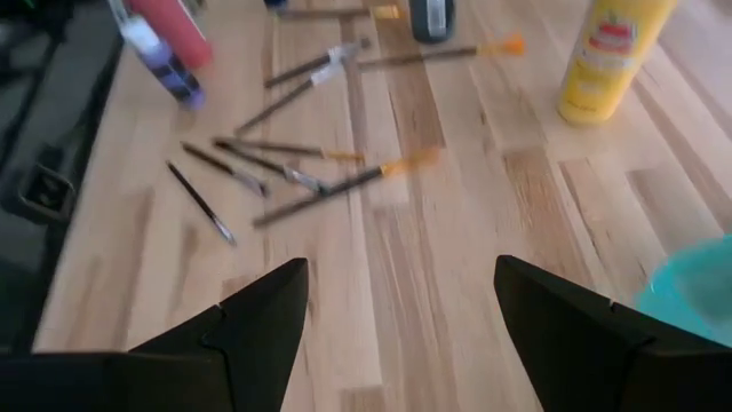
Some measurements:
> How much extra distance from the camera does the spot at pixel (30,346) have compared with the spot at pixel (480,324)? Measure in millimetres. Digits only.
61
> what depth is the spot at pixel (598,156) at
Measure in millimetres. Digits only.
318
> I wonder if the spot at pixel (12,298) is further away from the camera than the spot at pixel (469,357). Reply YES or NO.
YES
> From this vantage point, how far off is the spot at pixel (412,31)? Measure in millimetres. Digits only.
424
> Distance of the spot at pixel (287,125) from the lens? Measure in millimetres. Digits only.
402
